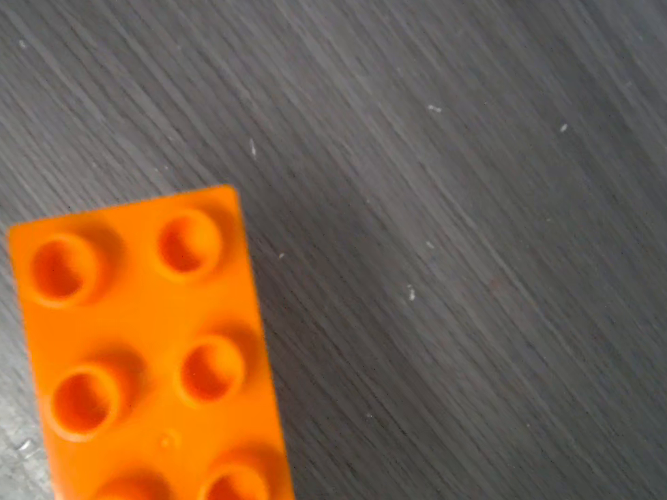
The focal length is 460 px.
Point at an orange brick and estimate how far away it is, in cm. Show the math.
Location: (162, 432)
Endpoints: (50, 468), (280, 425)
Span in pixels = sqrt((280 - 50)^2 + (468 - 425)^2) = 234 px
Real span ≈ 3.0 cm
Depth = focal length * real span / span in pixels = 460 * 3.0 / 234 = 5.9 cm
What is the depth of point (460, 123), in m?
0.136
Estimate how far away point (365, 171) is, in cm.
13.2
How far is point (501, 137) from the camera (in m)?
0.137
